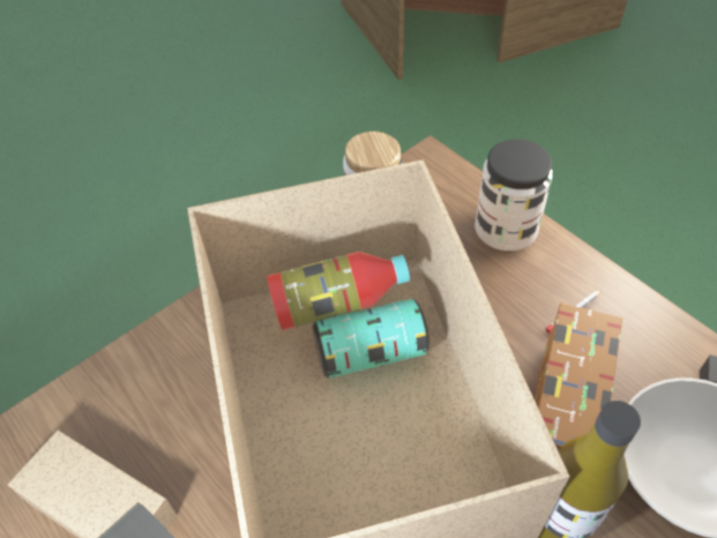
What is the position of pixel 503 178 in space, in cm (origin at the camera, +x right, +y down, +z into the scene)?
(17.0, -10.6, 84.3)

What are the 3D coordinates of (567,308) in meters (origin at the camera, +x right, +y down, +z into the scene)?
(0.223, 0.042, 0.764)

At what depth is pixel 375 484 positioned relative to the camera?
74.4cm

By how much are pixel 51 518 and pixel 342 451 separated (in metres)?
0.301

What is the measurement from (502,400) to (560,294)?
24.9cm

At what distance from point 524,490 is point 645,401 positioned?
265mm

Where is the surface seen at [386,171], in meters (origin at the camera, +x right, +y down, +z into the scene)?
(0.031, -0.107, 0.794)

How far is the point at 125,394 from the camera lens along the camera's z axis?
82.3cm

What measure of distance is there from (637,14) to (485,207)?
177.3cm

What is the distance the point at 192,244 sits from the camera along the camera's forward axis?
69.91 inches

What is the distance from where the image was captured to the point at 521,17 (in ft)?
6.849

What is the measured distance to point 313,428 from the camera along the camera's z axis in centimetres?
78.6

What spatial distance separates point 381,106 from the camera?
6.813 ft

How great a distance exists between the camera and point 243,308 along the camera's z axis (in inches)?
34.97

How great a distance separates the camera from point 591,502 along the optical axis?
1.938 feet

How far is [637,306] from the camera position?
87.6 centimetres
